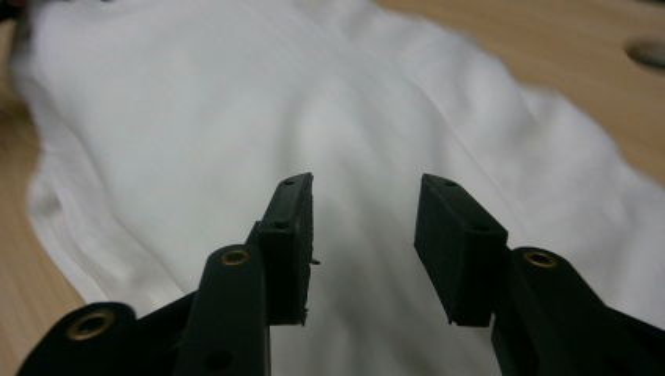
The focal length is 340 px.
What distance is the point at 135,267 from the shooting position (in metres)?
0.174

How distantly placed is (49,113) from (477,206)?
0.298 metres

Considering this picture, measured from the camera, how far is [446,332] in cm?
14.9

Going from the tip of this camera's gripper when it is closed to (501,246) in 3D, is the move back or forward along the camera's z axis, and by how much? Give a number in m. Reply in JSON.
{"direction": "back", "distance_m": 0.041}

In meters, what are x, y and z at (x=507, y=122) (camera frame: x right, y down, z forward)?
(0.119, -0.044, 0.230)

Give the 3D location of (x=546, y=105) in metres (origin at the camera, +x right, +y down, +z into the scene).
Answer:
(0.154, -0.059, 0.242)

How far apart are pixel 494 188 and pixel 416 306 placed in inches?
3.43

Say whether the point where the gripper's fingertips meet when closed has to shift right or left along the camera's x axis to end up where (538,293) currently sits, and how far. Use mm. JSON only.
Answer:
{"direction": "right", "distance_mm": 27}

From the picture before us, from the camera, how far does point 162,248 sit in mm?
177

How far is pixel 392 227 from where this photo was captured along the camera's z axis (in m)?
0.175

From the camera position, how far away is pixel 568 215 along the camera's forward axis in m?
0.185

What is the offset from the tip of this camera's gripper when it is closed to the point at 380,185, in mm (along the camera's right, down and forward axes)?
(18, -8, 77)

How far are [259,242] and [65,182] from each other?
20.8 cm

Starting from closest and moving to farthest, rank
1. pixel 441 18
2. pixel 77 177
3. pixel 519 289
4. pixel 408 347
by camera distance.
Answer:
pixel 519 289, pixel 408 347, pixel 77 177, pixel 441 18

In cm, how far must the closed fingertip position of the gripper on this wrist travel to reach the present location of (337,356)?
7.5

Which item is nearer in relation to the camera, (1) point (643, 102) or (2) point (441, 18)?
(1) point (643, 102)

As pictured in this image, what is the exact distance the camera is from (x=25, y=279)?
17.7 centimetres

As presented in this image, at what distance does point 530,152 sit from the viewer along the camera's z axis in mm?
216

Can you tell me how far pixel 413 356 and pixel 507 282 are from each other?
0.309ft

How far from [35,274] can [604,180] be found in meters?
0.322

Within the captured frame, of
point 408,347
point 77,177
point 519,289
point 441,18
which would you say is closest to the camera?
point 519,289

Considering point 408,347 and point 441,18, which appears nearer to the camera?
point 408,347

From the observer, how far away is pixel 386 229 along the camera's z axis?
17.4 cm

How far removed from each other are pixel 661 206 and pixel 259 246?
0.229 metres

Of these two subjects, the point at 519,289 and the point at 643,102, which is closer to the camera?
the point at 519,289

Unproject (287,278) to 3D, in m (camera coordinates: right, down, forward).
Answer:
(-0.010, 0.020, 0.074)

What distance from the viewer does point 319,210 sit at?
0.183 meters
